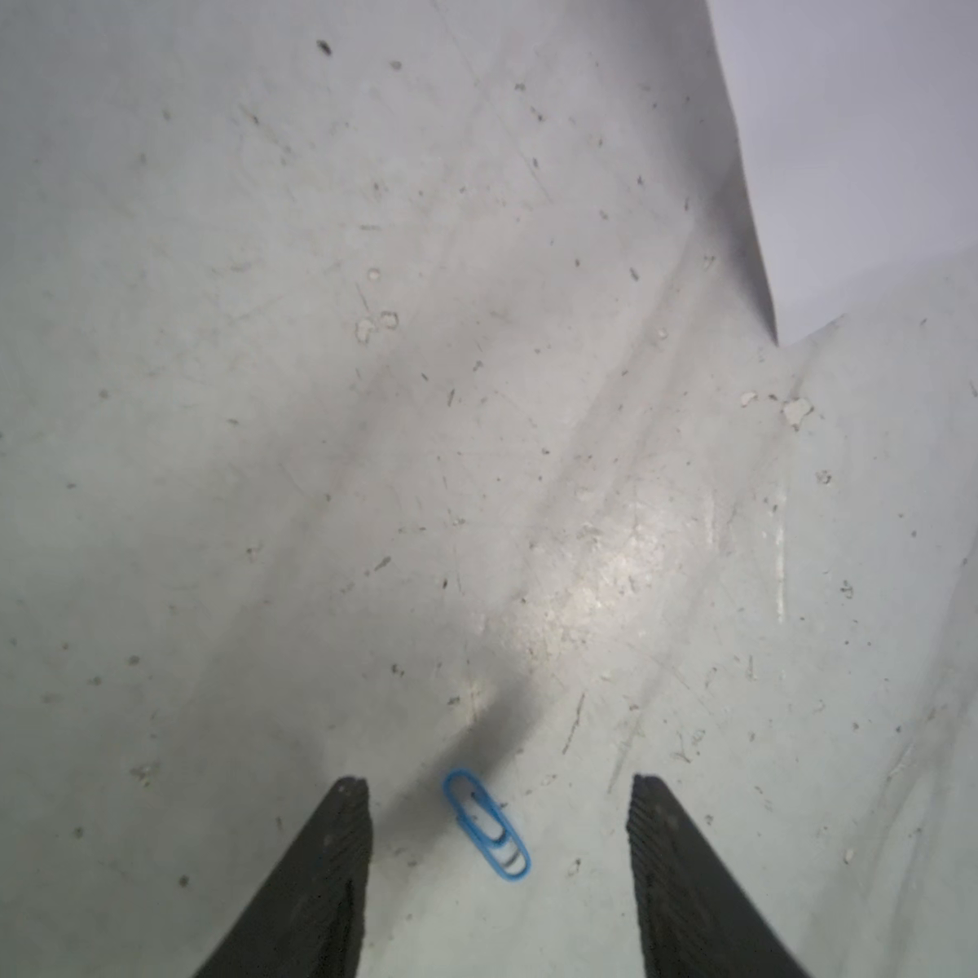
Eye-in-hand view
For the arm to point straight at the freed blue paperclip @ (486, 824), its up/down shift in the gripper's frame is 2.1 cm down.
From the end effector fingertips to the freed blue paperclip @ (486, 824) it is 2.4 cm.
